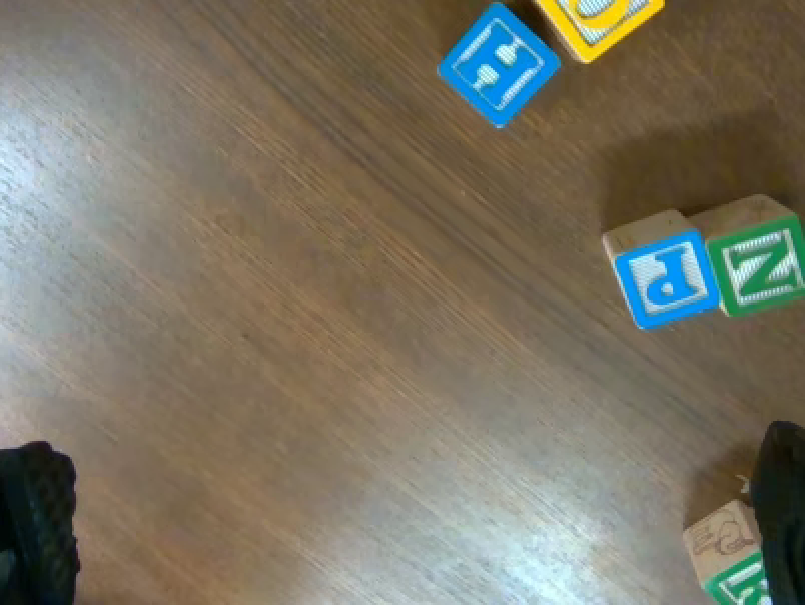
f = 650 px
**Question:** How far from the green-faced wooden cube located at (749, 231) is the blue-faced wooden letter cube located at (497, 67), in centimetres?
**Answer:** ~10.1 centimetres

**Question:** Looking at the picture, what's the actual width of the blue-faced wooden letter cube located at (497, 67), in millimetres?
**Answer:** ~30 millimetres

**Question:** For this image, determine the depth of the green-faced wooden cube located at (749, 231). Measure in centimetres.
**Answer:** ~21.8 centimetres

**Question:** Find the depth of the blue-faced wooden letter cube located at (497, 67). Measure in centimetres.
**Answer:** ~21.6 centimetres

